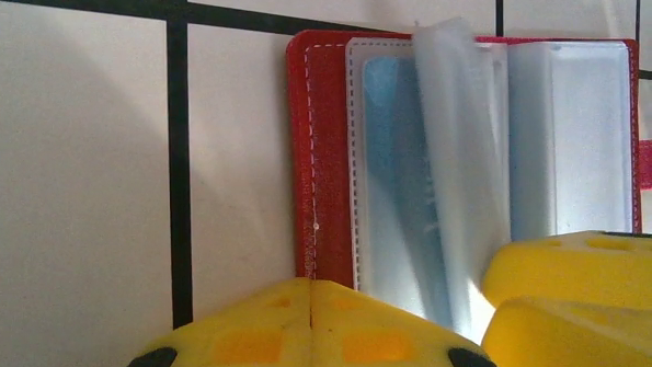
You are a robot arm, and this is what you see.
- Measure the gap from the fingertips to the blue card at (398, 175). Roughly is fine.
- 0.03 m
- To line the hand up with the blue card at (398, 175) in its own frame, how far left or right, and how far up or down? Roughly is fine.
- right by 0.02 m and up by 0.02 m
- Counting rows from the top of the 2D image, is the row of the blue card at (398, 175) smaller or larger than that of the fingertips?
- smaller
